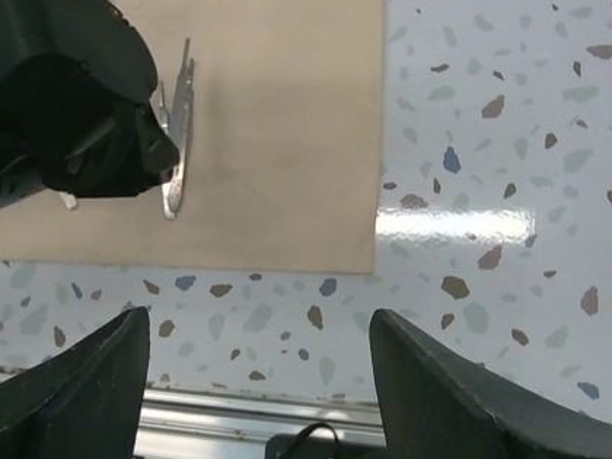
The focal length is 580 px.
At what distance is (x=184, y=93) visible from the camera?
0.503 meters

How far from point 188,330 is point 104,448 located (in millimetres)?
376

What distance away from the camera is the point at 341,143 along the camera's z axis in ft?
1.561

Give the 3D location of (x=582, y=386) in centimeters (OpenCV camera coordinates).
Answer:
(19.7, 11.3, 41.9)

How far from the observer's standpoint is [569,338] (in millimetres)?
426

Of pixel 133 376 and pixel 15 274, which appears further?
pixel 15 274

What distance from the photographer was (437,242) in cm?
45.2

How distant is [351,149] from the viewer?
474mm

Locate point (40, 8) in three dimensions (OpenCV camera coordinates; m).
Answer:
(-0.098, -0.082, 0.207)

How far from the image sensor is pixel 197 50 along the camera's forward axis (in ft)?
1.677

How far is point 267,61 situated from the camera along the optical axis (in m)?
0.498

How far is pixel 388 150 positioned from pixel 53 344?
13.14 inches

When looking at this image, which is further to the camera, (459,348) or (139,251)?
(139,251)

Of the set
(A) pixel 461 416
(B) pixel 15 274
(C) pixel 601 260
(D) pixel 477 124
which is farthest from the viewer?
(B) pixel 15 274

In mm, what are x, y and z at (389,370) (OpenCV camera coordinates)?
(18, 31, 126)

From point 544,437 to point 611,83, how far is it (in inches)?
17.98

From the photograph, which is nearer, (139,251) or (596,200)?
(596,200)

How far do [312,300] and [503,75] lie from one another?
0.234 meters

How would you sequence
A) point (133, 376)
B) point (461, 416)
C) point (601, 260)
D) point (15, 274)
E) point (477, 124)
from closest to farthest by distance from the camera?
1. point (461, 416)
2. point (133, 376)
3. point (601, 260)
4. point (477, 124)
5. point (15, 274)

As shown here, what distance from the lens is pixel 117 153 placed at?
1.090 ft

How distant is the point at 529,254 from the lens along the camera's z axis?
44.0 centimetres

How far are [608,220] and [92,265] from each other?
417mm

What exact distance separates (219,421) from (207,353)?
0.182 feet
